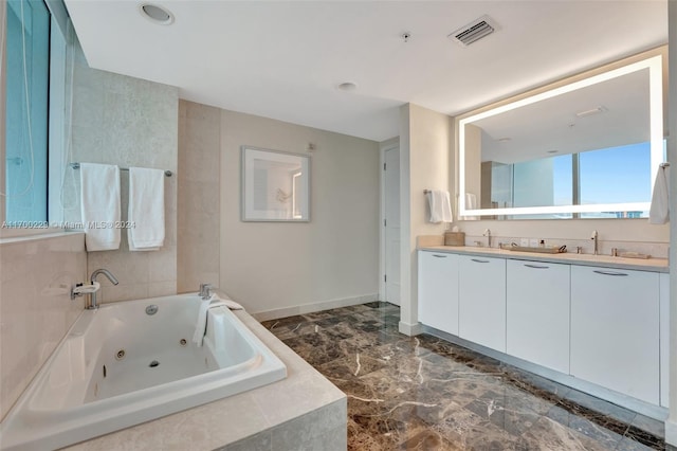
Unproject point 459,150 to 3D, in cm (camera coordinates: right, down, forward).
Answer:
(131, -80, 317)

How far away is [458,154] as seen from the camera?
3174mm

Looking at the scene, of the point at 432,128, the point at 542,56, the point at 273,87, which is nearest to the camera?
the point at 542,56

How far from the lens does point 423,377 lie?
2076mm

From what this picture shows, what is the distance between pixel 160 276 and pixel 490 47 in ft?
9.90

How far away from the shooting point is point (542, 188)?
256cm

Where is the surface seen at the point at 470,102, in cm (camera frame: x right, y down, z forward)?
(127, -119, 284)

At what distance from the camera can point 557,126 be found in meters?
2.46

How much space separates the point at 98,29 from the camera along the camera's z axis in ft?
5.89

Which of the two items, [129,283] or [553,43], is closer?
[553,43]

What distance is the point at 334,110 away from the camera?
3061 mm

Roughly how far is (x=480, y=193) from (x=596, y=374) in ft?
5.71

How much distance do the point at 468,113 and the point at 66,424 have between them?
3564 millimetres

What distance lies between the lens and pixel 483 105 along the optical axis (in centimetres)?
291

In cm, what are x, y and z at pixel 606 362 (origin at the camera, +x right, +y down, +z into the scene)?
(161, 82, 176)

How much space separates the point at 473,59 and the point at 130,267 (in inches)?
120

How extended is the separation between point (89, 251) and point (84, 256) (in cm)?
6

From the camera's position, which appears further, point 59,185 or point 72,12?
point 59,185

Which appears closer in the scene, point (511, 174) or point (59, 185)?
point (59, 185)

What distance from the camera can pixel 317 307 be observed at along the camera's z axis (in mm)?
3639

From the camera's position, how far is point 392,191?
3990mm

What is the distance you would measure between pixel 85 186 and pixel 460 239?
10.7ft

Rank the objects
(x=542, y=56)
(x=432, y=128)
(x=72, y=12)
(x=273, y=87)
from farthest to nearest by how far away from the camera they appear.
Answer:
(x=432, y=128)
(x=273, y=87)
(x=542, y=56)
(x=72, y=12)
